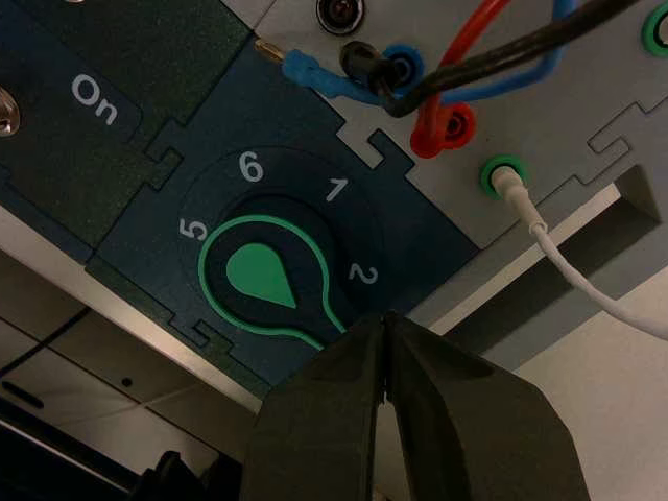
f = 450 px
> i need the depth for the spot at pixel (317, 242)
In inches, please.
5.4 inches
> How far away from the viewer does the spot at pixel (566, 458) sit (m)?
0.068 metres
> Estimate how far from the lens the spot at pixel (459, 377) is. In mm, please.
88 millimetres
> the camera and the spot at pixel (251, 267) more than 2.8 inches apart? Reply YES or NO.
YES
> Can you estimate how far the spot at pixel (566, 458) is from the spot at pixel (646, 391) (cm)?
25.7 centimetres
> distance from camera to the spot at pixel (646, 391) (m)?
0.263 metres
